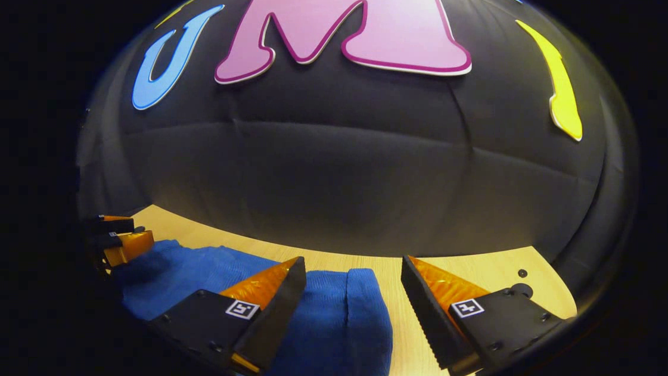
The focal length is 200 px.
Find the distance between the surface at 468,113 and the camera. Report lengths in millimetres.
173 mm
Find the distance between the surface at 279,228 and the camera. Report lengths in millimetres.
326 mm
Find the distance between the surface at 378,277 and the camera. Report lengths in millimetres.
259 mm
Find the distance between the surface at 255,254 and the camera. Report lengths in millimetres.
318 mm
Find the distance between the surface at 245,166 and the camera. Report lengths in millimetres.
281 mm
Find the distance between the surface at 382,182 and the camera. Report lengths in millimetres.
244 mm
